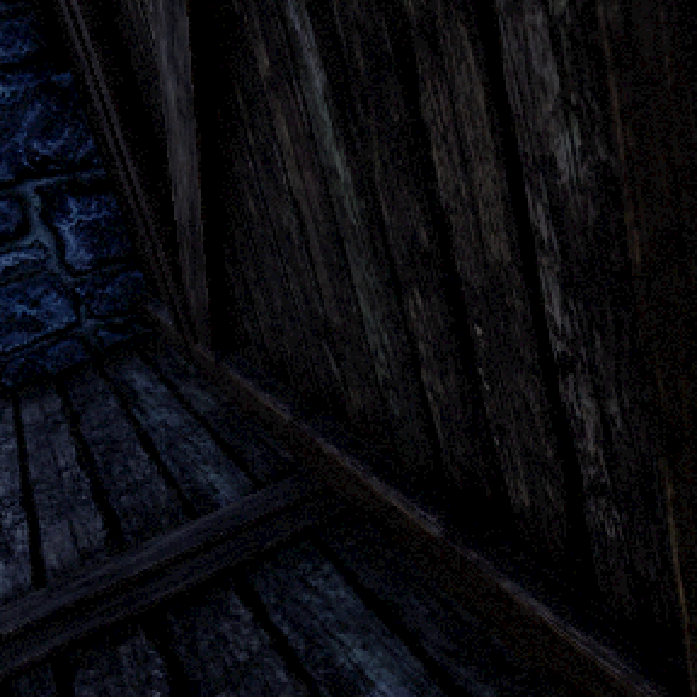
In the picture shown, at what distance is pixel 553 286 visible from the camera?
1.03 metres

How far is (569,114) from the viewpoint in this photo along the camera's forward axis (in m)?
0.88

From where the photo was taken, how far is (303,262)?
1967mm

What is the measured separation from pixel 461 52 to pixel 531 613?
87 cm

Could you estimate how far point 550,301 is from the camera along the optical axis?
1.05 m

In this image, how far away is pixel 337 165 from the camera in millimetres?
1547

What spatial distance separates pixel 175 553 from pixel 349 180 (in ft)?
4.07

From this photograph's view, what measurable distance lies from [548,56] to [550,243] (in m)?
0.23

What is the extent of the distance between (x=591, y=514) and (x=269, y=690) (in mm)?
878

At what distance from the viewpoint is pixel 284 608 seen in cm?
192

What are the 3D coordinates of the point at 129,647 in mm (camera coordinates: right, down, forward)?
(-524, 731, 1944)

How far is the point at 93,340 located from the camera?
15.6 ft

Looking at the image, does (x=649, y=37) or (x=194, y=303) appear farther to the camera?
(x=194, y=303)

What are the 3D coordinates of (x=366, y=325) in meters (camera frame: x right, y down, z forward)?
(0.05, -0.05, 1.71)

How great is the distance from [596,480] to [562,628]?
0.84 ft

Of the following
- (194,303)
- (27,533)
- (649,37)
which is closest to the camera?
(649,37)

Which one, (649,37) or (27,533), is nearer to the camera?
(649,37)

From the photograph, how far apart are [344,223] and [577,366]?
717mm

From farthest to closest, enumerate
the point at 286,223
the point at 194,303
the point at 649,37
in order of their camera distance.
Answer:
the point at 194,303 → the point at 286,223 → the point at 649,37

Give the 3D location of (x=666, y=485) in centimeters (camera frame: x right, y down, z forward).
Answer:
(35, 15, 81)

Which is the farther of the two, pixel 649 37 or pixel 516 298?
pixel 516 298

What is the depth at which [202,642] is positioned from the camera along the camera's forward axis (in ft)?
6.17

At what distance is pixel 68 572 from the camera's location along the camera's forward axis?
235 centimetres
